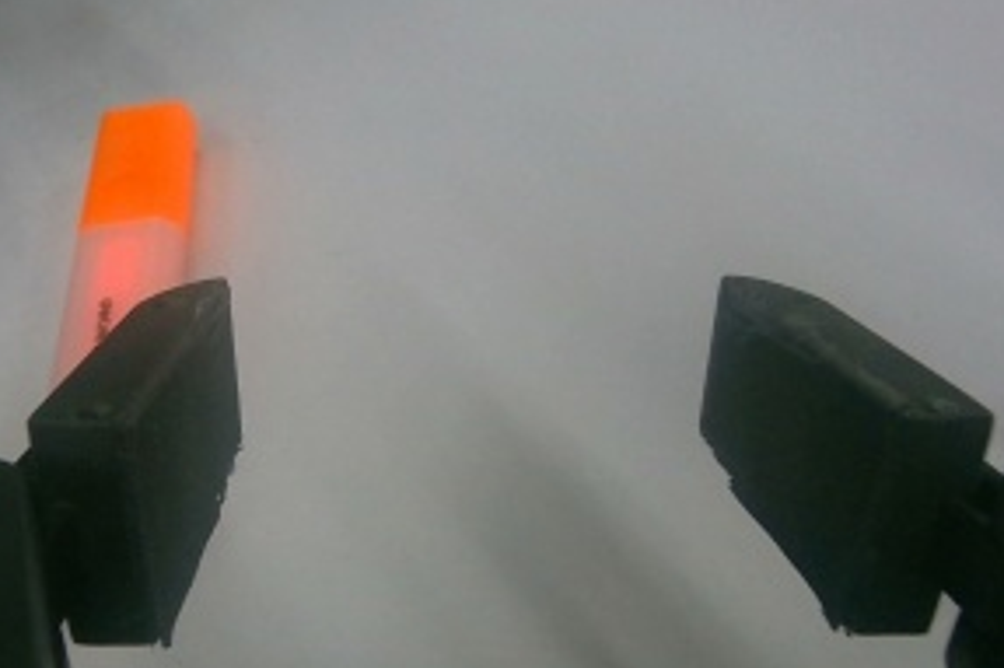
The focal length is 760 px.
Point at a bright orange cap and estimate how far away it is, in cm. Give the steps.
Position in the image: (138, 187)
Edge pixels: (92, 166), (194, 166)
Size in pixels = 194 − 92 = 102 px
True size ≈ 2.4 cm
Distance = focal length × true size ÷ size in pixels = 760 × 2.4 ÷ 102 = 17.9 cm
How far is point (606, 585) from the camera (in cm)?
13.4
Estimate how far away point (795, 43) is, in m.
0.20
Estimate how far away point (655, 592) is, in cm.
13.2
